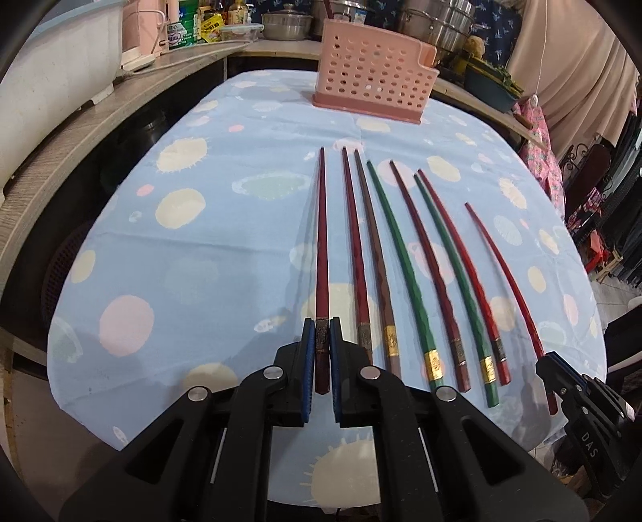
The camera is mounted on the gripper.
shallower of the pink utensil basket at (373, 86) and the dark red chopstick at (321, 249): The dark red chopstick
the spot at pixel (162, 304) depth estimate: 14.1 centimeters
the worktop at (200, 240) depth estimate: 17.2 centimeters
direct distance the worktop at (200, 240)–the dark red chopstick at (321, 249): 9.3 centimeters
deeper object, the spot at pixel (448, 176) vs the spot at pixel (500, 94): The spot at pixel (500, 94)
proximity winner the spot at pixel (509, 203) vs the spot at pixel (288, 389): The spot at pixel (288, 389)
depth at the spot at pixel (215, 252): 16.8 centimeters
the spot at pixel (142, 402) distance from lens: 10.2 centimeters
